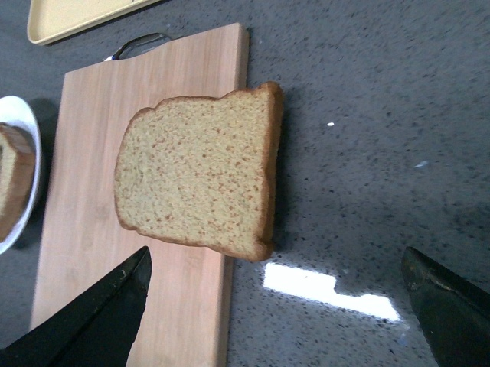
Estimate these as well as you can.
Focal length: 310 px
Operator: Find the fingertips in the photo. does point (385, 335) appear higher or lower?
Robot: Lower.
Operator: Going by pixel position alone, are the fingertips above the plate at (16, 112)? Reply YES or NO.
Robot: NO.
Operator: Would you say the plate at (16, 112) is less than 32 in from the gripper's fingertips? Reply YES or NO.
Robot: YES.
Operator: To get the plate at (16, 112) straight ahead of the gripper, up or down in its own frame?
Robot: Down.
